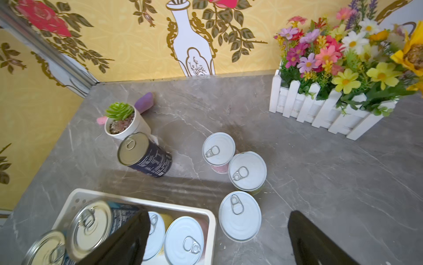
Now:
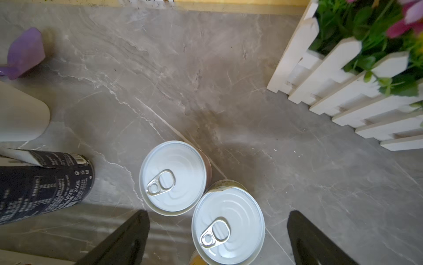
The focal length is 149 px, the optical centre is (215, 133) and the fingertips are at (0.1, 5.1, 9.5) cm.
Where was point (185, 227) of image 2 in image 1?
[222, 188]
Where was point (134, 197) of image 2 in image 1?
[193, 172]
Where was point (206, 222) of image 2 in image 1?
[236, 169]
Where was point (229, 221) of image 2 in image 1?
[247, 168]
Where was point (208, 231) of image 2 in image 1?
[237, 173]
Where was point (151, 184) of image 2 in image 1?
[208, 153]
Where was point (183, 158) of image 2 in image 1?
[223, 140]
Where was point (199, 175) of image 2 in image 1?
[231, 147]
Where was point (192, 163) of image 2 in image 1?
[228, 142]
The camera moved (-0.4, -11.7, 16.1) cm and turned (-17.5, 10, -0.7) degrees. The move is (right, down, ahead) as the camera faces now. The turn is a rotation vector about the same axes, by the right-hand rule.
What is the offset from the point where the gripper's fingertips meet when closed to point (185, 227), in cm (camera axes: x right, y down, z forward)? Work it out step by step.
Match in image 1: (222, 188)
Lens distortion: small
Corrected for the turn = (222, 188) rotated by (17.5, -10, 0.7) degrees = (196, 140)
Disparity in y = 140 − 227 = -87 px
Pixels from centre = 140 − 133 = 7 px
Depth = (focal length × move down − pixels from centre × move ahead) ÷ disparity = (149 × (-11.7) − 7 × 16.1) ÷ (-87) = (-1743.3 − 112.7) ÷ (-87) = -1856 ÷ (-87) = 21.3 cm
Right of the camera ≈ -4.4 cm
Down from the camera ≈ 12.6 cm
From the fingertips = (right, down, depth) − fingertips = (-4.4, 12.6, 21.3) − (0.1, 5.1, 9.5) = (-4.5, 7.5, 11.8) cm
Is that point where the fingertips would close? no
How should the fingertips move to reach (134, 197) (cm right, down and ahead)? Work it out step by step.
Match in image 1: (193, 172)
Lens distortion: small
Corrected for the turn = (193, 172) rotated by (17.5, -10, 0.7) degrees = (166, 126)
Disparity in y = 126 − 197 = -71 px
Pixels from centre = 126 − 133 = -7 px
Depth = (focal length × move down − pixels from centre × move ahead) ÷ disparity = (149 × (-11.7) − (-7) × 16.1) ÷ (-71) = (-1743.3 − (-112.7)) ÷ (-71) = -1630.6 ÷ (-71) = 23.0 cm
Right of the camera ≈ -12.6 cm
Down from the camera ≈ 9.3 cm
From the fingertips = (right, down, depth) − fingertips = (-12.6, 9.3, 23.0) − (0.1, 5.1, 9.5) = (-12.7, 4.2, 13.5) cm
Is that point where the fingertips would close? no
